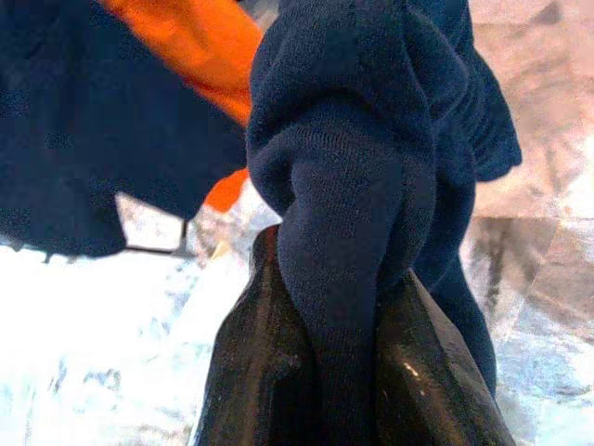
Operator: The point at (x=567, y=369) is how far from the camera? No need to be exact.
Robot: 24 in
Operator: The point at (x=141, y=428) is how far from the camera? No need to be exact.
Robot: 40 in
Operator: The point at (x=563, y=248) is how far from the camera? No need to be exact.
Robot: 25 in
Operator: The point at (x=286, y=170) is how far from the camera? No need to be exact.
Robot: 3 in
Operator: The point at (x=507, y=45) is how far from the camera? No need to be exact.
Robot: 30 in
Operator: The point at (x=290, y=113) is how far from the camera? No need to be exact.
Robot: 3 in
